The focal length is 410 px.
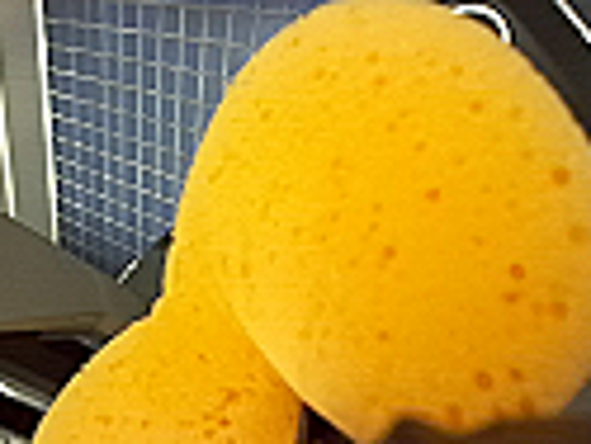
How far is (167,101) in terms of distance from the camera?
78.0cm

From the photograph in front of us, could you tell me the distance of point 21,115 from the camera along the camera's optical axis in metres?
0.957

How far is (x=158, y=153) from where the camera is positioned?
83.3 cm

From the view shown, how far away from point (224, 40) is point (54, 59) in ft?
1.705

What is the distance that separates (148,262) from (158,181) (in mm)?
386

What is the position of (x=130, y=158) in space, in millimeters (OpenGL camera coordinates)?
(-360, 139, -882)

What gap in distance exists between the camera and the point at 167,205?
2.806ft

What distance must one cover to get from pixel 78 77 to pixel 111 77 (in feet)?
0.391

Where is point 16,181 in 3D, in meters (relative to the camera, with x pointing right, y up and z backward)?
(-0.692, 0.100, -0.991)

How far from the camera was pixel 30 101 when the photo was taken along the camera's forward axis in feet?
3.166

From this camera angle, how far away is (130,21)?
771mm

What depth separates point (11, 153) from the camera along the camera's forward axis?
37.82 inches

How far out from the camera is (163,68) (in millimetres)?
765

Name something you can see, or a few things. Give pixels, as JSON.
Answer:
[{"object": "orange sponge", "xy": [399, 224]}]

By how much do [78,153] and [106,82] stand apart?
0.706ft
